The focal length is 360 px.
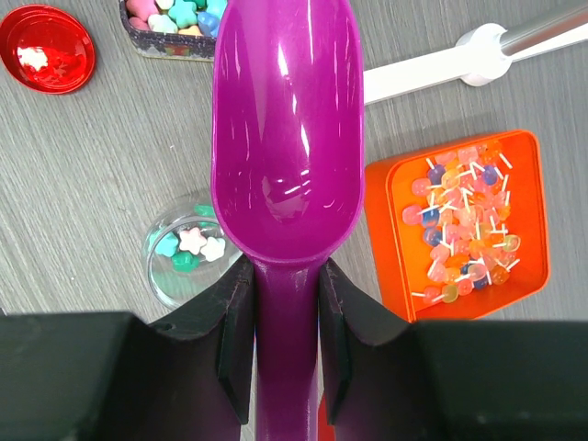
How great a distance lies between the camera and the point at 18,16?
0.27 metres

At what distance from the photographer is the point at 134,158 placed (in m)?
0.31

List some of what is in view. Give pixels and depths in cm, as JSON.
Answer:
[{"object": "empty scoop", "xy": [287, 138], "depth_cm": 14.3}]

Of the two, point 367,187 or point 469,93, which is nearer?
point 367,187

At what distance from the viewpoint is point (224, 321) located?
0.08 meters

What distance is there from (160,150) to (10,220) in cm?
13.2

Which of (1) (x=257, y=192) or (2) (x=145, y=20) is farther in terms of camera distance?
(2) (x=145, y=20)

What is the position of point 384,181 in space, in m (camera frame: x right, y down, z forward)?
(0.083, -0.036, 0.335)

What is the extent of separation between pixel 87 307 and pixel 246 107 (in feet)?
0.89

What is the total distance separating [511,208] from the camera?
42.4 cm

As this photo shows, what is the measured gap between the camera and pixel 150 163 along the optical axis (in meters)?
0.32

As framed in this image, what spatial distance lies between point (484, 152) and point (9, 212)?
0.47 meters

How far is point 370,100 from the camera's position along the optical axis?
0.35 meters

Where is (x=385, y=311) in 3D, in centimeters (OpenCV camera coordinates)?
(2.2, 2.2, 8.8)

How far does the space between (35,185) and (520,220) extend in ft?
1.62

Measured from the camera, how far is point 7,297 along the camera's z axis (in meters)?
0.30

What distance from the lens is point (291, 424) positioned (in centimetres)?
13.1
